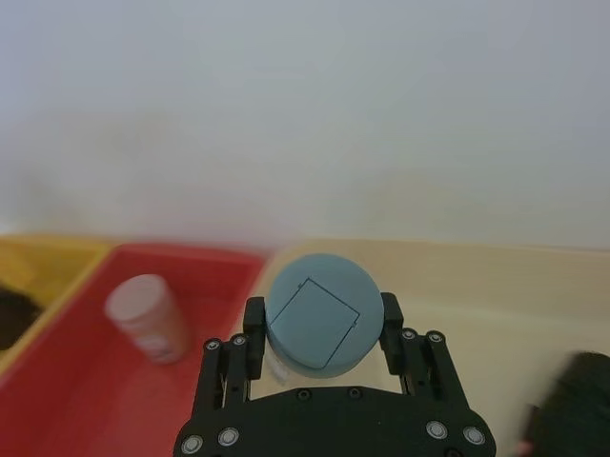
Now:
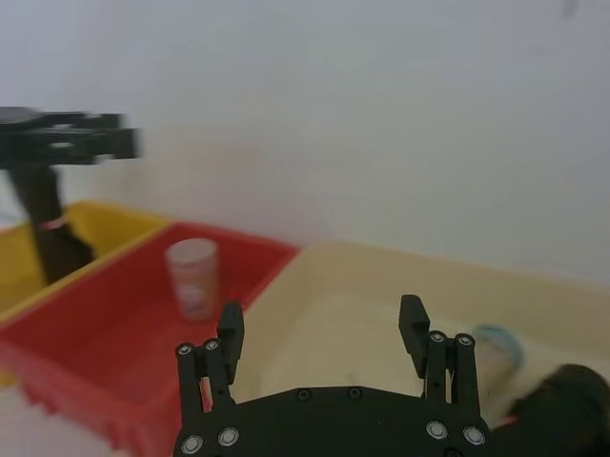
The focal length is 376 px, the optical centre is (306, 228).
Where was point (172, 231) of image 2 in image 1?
[117, 261]
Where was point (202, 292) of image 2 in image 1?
[162, 339]
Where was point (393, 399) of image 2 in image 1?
on the gripper
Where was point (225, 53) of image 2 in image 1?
[98, 37]
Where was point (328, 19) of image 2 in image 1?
out of view
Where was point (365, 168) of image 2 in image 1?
[322, 160]
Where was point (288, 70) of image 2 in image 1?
[188, 50]
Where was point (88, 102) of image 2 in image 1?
out of view
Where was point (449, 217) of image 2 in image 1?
[437, 204]
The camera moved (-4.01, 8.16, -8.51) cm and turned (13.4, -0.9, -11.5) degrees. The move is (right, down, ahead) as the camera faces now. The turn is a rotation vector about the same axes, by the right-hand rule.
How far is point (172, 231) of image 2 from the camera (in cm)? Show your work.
Match in image 1: (117, 261)
Lens distortion: small
Without the rotation = (117, 261) rotated by (-13.4, 0.9, 11.5) degrees = (106, 312)
Disparity in y = 312 − 231 = 81 px
Pixels from centre = 312 − 228 = 84 px
Depth = (focal length × move down − pixels from centre × move ahead) ÷ disparity = (376 × 8.16 − 84 × (-8.51)) ÷ 81 = (3068.16 − (-714.84)) ÷ 81 = 3783 ÷ 81 = 46.7 cm
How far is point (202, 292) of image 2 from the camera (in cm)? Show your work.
Match in image 1: (162, 339)
Lens distortion: small
Without the rotation = (162, 339) rotated by (-13.4, 0.9, 11.5) degrees = (125, 407)
Disparity in y = 407 − 292 = 115 px
Pixels from centre = 407 − 228 = 179 px
Depth = (focal length × move down − pixels from centre × move ahead) ÷ disparity = (376 × 8.16 − 179 × (-8.51)) ÷ 115 = (3068.16 − (-1523.29)) ÷ 115 = 4591.45 ÷ 115 = 39.9 cm
